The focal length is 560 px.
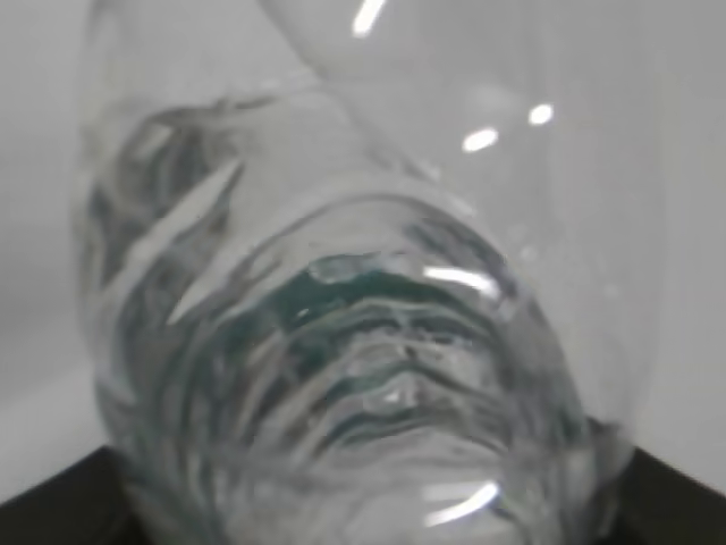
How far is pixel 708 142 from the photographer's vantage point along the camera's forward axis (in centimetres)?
38.2

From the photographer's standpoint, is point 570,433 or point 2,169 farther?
point 2,169

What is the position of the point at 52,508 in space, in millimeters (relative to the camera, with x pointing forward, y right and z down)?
(64, -36, 29)

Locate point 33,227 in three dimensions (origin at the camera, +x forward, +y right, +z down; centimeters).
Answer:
(33.6, -19.9, -1.5)

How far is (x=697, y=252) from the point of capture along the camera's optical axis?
0.397m

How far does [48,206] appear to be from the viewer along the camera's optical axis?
0.348m

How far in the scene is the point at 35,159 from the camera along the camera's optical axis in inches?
14.11

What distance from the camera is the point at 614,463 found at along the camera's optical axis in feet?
0.262

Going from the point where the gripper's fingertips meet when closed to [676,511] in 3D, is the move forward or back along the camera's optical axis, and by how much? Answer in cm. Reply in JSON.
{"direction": "back", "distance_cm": 5.6}

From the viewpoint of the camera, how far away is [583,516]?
7.4 cm

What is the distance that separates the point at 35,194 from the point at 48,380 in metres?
0.120

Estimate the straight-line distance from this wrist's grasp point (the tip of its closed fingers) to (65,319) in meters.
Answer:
0.262

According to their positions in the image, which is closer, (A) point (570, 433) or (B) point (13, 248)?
(A) point (570, 433)

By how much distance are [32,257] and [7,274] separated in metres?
0.017

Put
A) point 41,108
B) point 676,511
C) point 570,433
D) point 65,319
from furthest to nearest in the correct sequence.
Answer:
1. point 41,108
2. point 65,319
3. point 570,433
4. point 676,511

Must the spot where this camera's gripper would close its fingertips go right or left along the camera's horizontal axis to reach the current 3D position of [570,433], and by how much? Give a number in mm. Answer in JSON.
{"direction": "right", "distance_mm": 32}

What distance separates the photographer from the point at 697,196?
390 millimetres

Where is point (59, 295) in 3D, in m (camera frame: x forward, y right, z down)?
(0.325, -0.177, 0.025)

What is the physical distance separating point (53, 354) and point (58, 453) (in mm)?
53

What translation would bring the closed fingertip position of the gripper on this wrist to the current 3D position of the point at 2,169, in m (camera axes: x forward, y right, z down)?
(0.223, -0.221, -0.076)

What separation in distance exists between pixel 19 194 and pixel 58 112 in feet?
0.241

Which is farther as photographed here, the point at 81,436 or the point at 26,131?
the point at 26,131

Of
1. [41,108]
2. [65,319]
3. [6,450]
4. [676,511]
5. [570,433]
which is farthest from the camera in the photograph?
[41,108]

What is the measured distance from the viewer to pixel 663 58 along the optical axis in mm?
375

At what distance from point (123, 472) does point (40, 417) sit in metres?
0.262

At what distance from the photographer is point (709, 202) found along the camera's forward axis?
391 millimetres
